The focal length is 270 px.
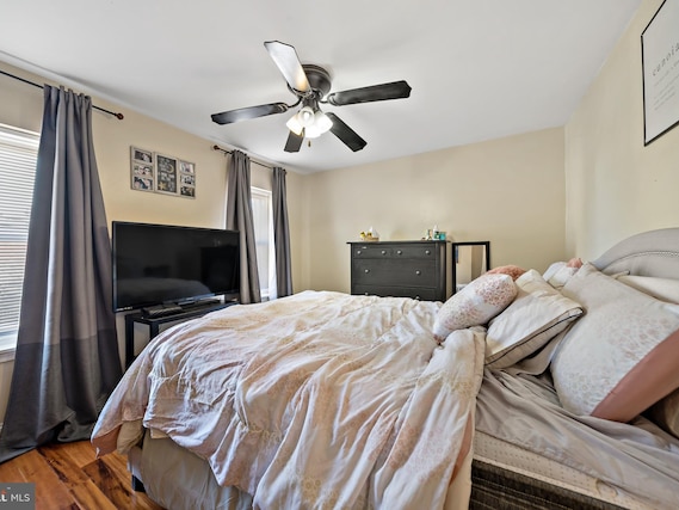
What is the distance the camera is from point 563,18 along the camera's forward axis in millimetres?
1482

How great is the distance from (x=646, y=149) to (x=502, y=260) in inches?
72.3

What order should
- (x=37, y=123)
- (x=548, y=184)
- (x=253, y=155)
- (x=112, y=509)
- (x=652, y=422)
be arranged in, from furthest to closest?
1. (x=253, y=155)
2. (x=548, y=184)
3. (x=37, y=123)
4. (x=112, y=509)
5. (x=652, y=422)

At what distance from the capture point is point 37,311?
1.74 meters

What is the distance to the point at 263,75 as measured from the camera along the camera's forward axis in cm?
189

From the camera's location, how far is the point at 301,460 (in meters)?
0.71

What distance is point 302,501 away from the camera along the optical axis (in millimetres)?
658

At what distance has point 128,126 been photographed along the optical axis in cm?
230

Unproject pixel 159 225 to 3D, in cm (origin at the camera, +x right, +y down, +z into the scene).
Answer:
(-155, -26, 230)

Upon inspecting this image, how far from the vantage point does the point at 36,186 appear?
1.75m

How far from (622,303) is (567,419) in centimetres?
39

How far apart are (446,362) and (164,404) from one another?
113 centimetres

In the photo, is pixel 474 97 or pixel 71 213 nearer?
pixel 71 213

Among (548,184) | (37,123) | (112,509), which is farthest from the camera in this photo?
(548,184)

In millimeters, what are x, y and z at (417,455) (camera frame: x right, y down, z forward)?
(173, 452, 616)

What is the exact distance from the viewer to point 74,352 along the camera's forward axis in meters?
1.84

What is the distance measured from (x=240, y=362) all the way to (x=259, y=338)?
22 cm

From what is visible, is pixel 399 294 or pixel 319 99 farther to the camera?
pixel 399 294

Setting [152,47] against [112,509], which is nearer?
[112,509]

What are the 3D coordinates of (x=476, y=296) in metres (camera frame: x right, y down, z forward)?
(0.61, 0.19, 1.23)

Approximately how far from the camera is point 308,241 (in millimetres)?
4369

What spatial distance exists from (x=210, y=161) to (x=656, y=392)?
344 cm

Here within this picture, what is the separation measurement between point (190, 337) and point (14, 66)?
222cm
